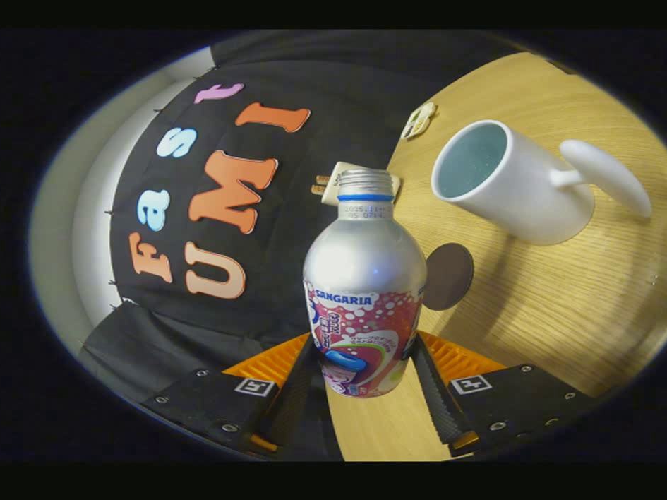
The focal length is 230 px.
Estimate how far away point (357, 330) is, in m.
0.101
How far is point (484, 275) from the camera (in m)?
0.159
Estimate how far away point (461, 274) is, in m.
0.186
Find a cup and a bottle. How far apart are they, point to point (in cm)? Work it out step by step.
Cup: at (506, 179), depth ≈ 7.6 cm
Bottle: at (365, 288), depth ≈ 9.3 cm
Gap in the image plane ≈ 7.8 cm
Depth gap = 9.3 - 7.6 = 1.7 cm
Distance = √(gap in the image plane² + depth gap²) = √(7.8² + 1.7²) = 8.0 cm
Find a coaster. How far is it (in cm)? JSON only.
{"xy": [448, 276], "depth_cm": 20.2}
